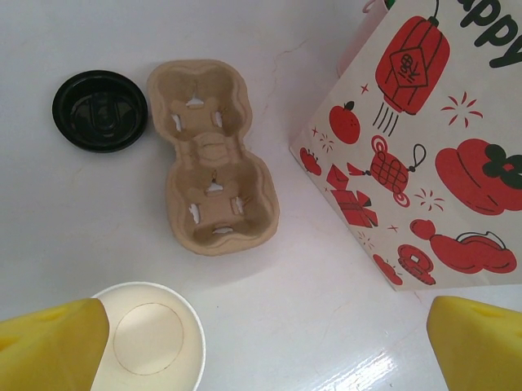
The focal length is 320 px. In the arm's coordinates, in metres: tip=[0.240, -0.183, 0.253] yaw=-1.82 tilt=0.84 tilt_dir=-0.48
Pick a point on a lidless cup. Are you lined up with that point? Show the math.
Lidless cup: pixel (147, 342)
Going straight down, the gripper lands at: (206, 316)
Error right in the picture ≈ -0.051 m
Error up in the picture ≈ -0.022 m
Picture right, in the arm's axes = (cos(yaw), sin(yaw)) = (cos(-1.82), sin(-1.82)) = (-0.247, -0.969)
Picture up, in the arm's axes = (-sin(yaw), cos(yaw)) = (0.969, -0.247)
Move = error right · picture right + error up · picture up = -0.051 · (-0.247, -0.969) + (-0.022) · (0.969, -0.247) = (-0.009, 0.055) m
New position = tip + move = (0.240, -0.183) + (-0.009, 0.055) = (0.231, -0.128) m
Length of the move = √((-0.009)² + 0.055²) = 0.056 m
Lined up (within 0.02 m)? 0.056 ≥ 0.02, so no
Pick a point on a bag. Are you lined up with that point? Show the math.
Bag: pixel (424, 147)
Going straight down, the gripper lands at: (206, 316)
Error right in the picture ≈ 0.138 m
Error up in the picture ≈ 0.114 m
Picture right, in the arm's axes = (cos(yaw), sin(yaw)) = (cos(-1.82), sin(-1.82)) = (-0.247, -0.969)
Picture up, in the arm's axes = (-sin(yaw), cos(yaw)) = (0.969, -0.247)
Move = error right · picture right + error up · picture up = 0.138 · (-0.247, -0.969) + 0.114 · (0.969, -0.247) = (0.076, -0.162) m
New position = tip + move = (0.240, -0.183) + (0.076, -0.162) = (0.316, -0.345) m
Length of the move = √(0.076² + (-0.162)²) = 0.179 m
Lined up (within 0.02 m)? 0.179 ≥ 0.02, so no
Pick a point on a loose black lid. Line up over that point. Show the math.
Loose black lid: pixel (99, 111)
Going straight down, the gripper lands at: (206, 316)
Error right in the picture ≈ -0.126 m
Error up in the picture ≈ 0.207 m
Picture right, in the arm's axes = (cos(yaw), sin(yaw)) = (cos(-1.82), sin(-1.82)) = (-0.247, -0.969)
Picture up, in the arm's axes = (-sin(yaw), cos(yaw)) = (0.969, -0.247)
Move = error right · picture right + error up · picture up = -0.126 · (-0.247, -0.969) + 0.207 · (0.969, -0.247) = (0.232, 0.071) m
New position = tip + move = (0.240, -0.183) + (0.232, 0.071) = (0.472, -0.112) m
Length of the move = √(0.232² + 0.071²) = 0.243 m
Lined up before moving (within 0.02 m)? 0.243 ≥ 0.02, so no
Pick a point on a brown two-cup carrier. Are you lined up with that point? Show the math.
Brown two-cup carrier: pixel (214, 154)
Going straight down, the gripper lands at: (206, 316)
Error right in the picture ≈ -0.003 m
Error up in the picture ≈ 0.151 m
Picture right, in the arm's axes = (cos(yaw), sin(yaw)) = (cos(-1.82), sin(-1.82)) = (-0.247, -0.969)
Picture up, in the arm's axes = (-sin(yaw), cos(yaw)) = (0.969, -0.247)
Move = error right · picture right + error up · picture up = -0.003 · (-0.247, -0.969) + 0.151 · (0.969, -0.247) = (0.147, -0.034) m
New position = tip + move = (0.240, -0.183) + (0.147, -0.034) = (0.387, -0.217) m
Length of the move = √(0.147² + (-0.034)²) = 0.151 m
Lined up (within 0.02 m)? 0.151 ≥ 0.02, so no
